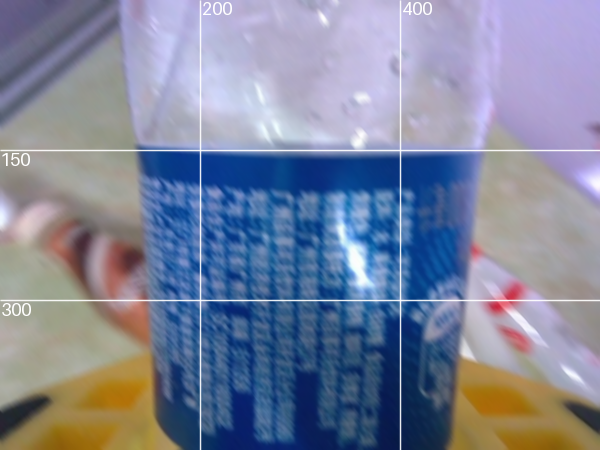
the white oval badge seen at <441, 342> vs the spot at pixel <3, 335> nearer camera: white oval badge seen at <441, 342>
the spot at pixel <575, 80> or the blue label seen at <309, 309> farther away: spot at pixel <575, 80>
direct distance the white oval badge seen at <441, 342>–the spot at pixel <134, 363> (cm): 5.8
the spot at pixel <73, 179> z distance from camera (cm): 29.2
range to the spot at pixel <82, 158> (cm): 29.9
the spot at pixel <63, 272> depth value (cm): 27.1
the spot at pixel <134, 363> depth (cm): 7.3
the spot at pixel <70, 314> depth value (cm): 26.6
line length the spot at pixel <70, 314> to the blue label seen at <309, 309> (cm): 28.1
